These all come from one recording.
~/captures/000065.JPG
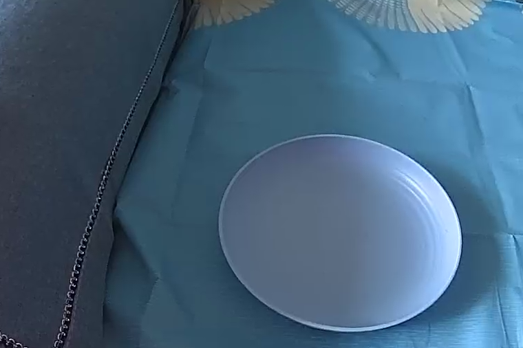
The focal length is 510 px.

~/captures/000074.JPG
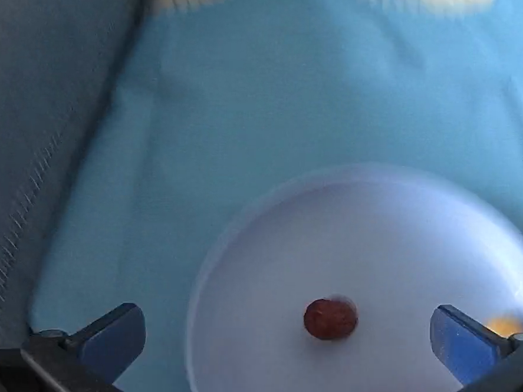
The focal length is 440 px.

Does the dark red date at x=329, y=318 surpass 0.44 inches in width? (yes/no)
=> yes
